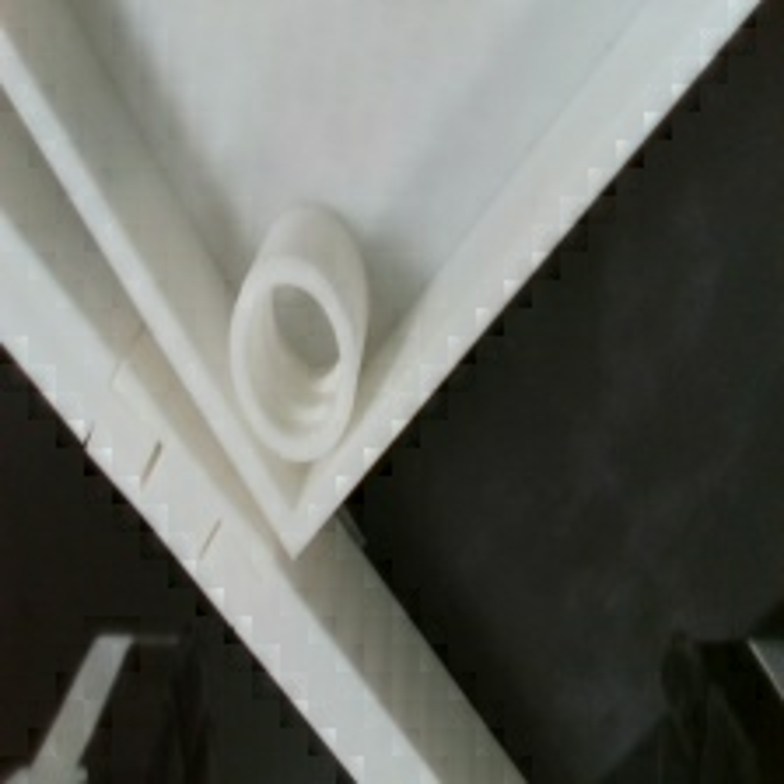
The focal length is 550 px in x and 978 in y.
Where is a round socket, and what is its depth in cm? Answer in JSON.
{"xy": [309, 334], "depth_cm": 16.2}
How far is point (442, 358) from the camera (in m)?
0.134
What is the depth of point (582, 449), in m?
0.170
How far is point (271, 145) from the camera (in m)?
0.150
